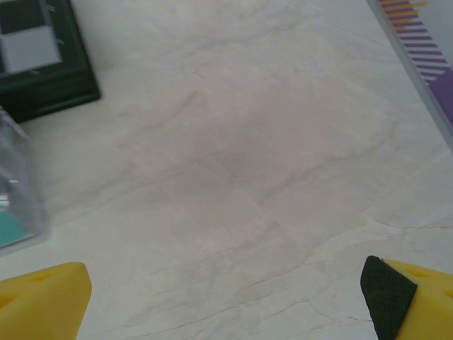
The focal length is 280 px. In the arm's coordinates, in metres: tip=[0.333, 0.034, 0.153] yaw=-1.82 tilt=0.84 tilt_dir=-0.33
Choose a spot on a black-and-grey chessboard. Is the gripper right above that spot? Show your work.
Black-and-grey chessboard: pixel (42, 64)
Spot straight below the gripper: (211, 279)
Gap right in the picture ≈ -0.143 m
Gap up in the picture ≈ 0.165 m
Picture right, in the arm's axes = (cos(yaw), sin(yaw)) = (cos(-1.82), sin(-1.82)) = (-0.247, -0.969)
Picture up, in the arm's axes = (-sin(yaw), cos(yaw)) = (0.969, -0.247)
Move = gap right × picture right + gap up × picture up = -0.143 × (-0.247, -0.969) + 0.165 × (0.969, -0.247) = (0.195, 0.098) m
New position = tip + move = (0.333, 0.034) + (0.195, 0.098) = (0.528, 0.132) m
Distance to move = √(0.195² + 0.098²) = 0.218 m
Lined up (within 0.02 m)? 0.218 ≥ 0.02, so no
